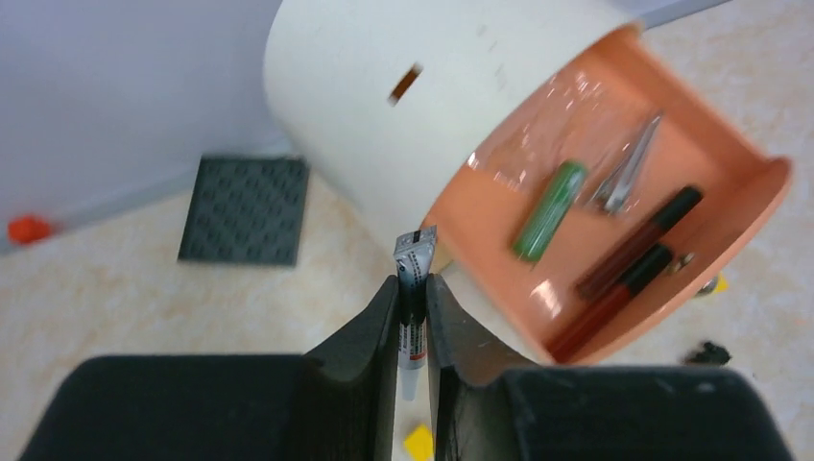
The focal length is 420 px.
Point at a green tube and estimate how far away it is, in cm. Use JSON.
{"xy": [561, 192], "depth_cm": 25.2}
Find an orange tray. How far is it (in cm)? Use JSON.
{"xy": [702, 156], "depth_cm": 27.7}
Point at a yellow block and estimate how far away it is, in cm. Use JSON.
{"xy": [419, 439], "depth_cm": 36.8}
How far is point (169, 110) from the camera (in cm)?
41.4
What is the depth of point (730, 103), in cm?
48.4
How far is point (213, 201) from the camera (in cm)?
46.6
